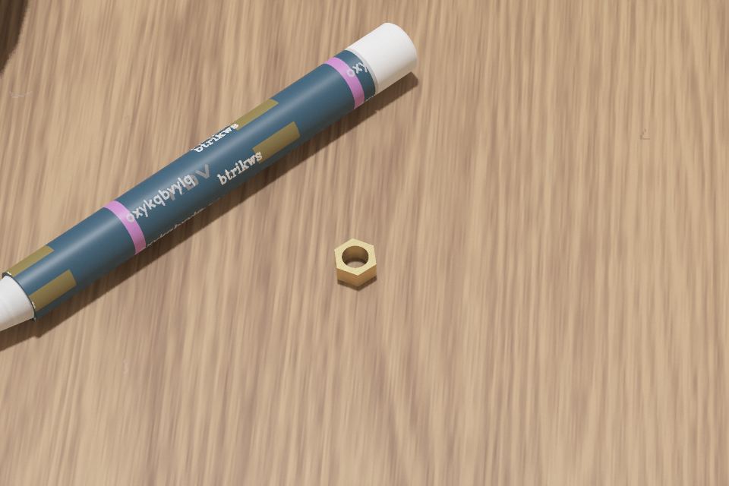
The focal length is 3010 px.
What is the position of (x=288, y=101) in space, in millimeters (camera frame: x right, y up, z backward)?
(-19, 35, -750)

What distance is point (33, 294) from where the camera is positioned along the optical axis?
2.357 ft

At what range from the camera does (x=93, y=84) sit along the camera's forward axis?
0.771m

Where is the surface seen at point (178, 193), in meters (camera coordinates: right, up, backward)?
(-0.045, 0.012, -0.735)

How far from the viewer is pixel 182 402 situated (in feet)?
2.348

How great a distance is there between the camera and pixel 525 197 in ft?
2.461

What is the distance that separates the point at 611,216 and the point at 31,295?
0.475 ft

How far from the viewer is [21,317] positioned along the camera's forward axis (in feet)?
2.364

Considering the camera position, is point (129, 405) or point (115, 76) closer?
point (129, 405)

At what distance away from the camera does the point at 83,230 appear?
0.727 meters

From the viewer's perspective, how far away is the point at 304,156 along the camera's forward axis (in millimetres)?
757

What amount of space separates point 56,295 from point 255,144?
0.063 metres

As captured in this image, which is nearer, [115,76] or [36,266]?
[36,266]

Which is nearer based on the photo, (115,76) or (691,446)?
(691,446)

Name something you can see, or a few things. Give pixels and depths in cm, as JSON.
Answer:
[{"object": "nut", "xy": [351, 252], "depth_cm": 73.8}]

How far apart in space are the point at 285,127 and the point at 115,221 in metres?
0.050

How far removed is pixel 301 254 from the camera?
74.0 cm
